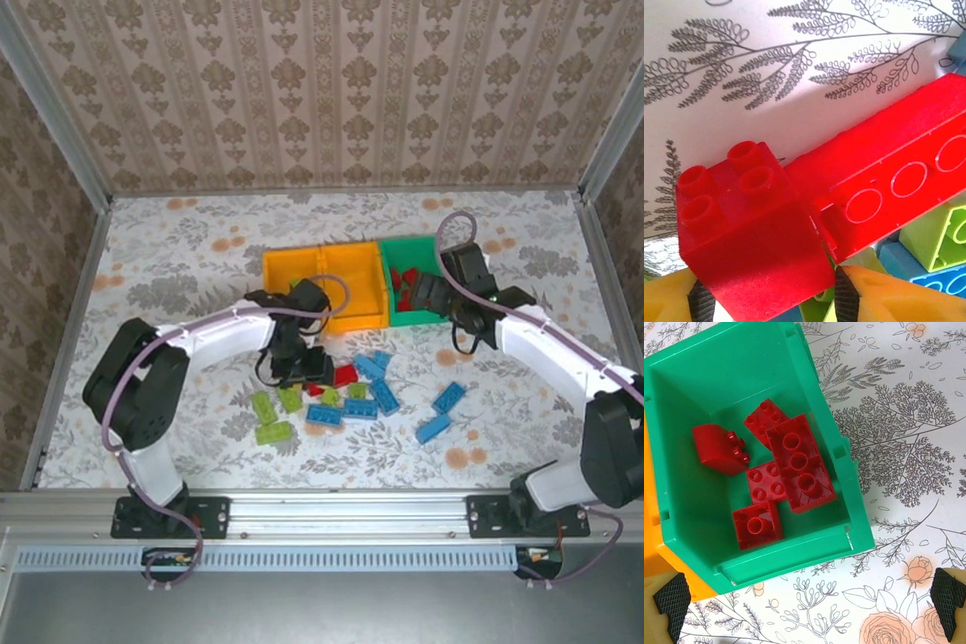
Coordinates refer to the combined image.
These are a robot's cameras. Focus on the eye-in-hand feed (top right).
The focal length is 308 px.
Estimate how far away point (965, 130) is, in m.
0.095
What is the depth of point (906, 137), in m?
0.087
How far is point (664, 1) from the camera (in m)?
0.072
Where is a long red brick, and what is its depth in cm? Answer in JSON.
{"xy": [907, 174], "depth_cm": 9.4}
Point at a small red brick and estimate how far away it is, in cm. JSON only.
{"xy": [749, 246], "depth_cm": 7.7}
